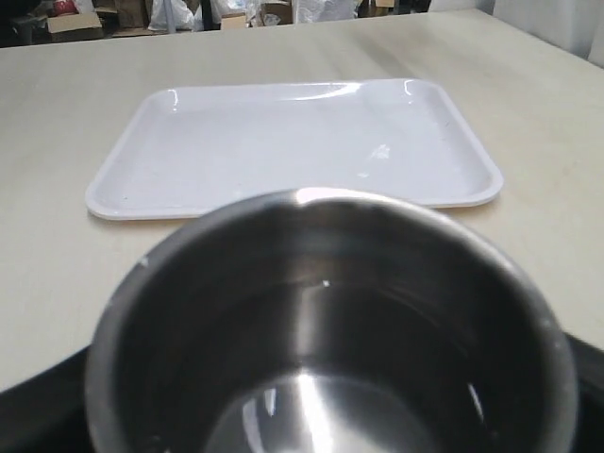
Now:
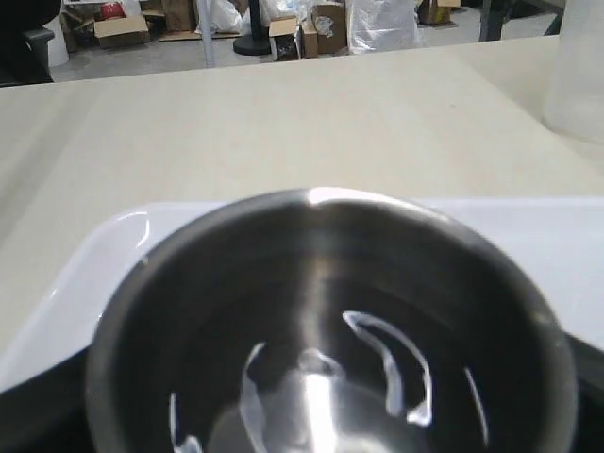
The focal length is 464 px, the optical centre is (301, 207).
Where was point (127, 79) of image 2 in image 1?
[133, 39]
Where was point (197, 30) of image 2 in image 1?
[150, 27]
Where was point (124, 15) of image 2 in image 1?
[76, 11]
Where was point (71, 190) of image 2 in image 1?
[120, 90]
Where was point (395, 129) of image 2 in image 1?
[309, 61]
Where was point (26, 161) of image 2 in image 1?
[85, 79]
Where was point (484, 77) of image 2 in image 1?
[367, 36]
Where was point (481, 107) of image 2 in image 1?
[360, 50]
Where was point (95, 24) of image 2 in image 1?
[48, 19]
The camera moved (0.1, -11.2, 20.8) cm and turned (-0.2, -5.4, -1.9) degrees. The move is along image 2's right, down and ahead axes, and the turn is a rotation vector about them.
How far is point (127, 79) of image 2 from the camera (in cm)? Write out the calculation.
In image 1: (133, 39)
Lens distortion: small
Without the rotation = (133, 39) rotated by (0.2, 5.4, 1.9) degrees = (186, 37)
Parallax in x = 186 − 127 = 59 px
Pixels from centre = 186 − 301 = -115 px
Depth = (focal length × move right − pixels from centre × move ahead) ÷ parallax = (464 × 0.1 − (-115) × 20.8) ÷ 59 = (46.4 − (-2392)) ÷ 59 = 2438.4 ÷ 59 = 41.3 cm
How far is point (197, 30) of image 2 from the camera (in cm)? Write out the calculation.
In image 1: (150, 27)
Lens distortion: small
Without the rotation = (150, 27) rotated by (0.2, 5.4, 1.9) degrees = (203, 26)
Parallax in x = 203 − 197 = 6 px, too small to triangulate
Estimated depth ≈ 336.8 cm
